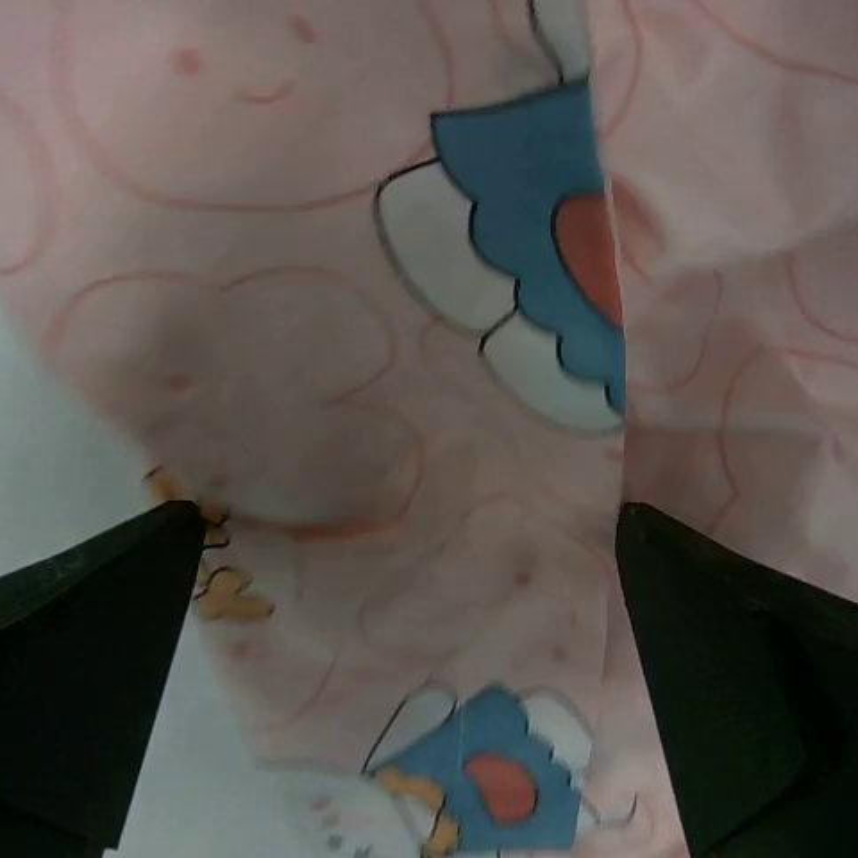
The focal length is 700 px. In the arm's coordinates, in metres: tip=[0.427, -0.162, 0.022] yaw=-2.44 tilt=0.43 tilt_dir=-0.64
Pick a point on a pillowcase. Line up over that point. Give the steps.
Pillowcase: at (445, 412)
Where the gripper would land: (404, 515)
Error right in the picture ≈ 0.008 m
Error up in the picture ≈ 0.023 m
Picture right, in the arm's axes = (cos(yaw), sin(yaw)) = (cos(-2.44), sin(-2.44)) = (-0.764, -0.645)
Picture up, in the arm's axes = (-sin(yaw), cos(yaw)) = (0.645, -0.764)
Move = error right × picture right + error up × picture up = 0.008 × (-0.764, -0.645) + 0.023 × (0.645, -0.764) = (0.009, -0.023) m
New position = tip + move = (0.427, -0.162) + (0.009, -0.023) = (0.436, -0.185) m
Length of the move = √(0.009² + (-0.023)²) = 0.025 m
Lined up already (within 0.02 m)? 0.025 ≥ 0.02, so no
